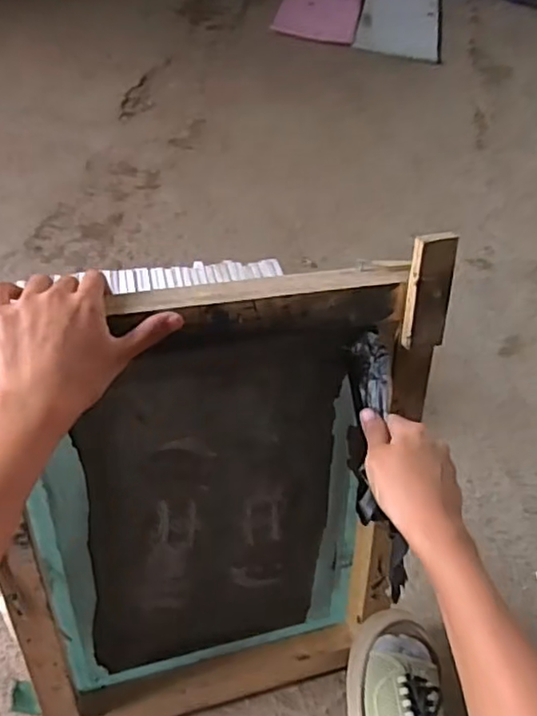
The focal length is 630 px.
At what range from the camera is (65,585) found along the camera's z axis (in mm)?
562

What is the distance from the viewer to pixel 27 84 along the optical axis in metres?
1.630

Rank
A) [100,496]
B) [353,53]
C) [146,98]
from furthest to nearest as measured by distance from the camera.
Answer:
1. [353,53]
2. [146,98]
3. [100,496]

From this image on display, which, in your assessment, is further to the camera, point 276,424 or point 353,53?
point 353,53

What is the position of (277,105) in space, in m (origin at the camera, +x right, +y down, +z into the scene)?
(0.024, -0.670, 1.751)

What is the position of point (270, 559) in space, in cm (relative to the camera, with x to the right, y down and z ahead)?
(0.2, 20.9, 63.8)

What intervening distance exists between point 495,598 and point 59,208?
1197 millimetres

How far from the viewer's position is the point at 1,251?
1.202 metres

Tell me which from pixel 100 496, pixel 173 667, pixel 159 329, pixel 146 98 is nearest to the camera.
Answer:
pixel 159 329

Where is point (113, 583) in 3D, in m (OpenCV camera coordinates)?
(-0.146, 0.214, 0.579)

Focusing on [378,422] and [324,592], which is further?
[324,592]

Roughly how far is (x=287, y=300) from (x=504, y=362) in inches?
30.50

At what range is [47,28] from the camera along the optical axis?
6.222 feet

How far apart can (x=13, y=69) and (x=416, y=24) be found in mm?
1324

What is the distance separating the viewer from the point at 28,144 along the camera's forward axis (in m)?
1.443

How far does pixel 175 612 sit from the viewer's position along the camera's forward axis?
622mm

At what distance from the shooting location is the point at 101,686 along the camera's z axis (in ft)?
2.072

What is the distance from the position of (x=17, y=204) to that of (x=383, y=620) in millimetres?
1077

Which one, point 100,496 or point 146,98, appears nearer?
point 100,496

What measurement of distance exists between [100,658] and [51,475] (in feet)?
0.774

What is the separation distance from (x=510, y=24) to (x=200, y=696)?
2494mm

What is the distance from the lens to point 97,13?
2.030m

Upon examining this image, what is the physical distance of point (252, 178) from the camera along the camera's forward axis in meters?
1.474
